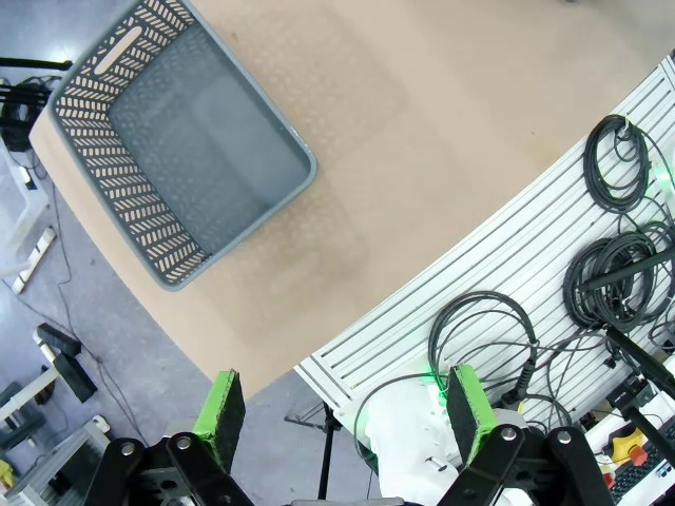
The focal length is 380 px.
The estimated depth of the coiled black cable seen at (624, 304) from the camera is 60.9 centimeters.
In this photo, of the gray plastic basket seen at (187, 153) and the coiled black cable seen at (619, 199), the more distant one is the coiled black cable.
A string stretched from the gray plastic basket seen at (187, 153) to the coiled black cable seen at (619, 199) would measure 75.1 centimeters.
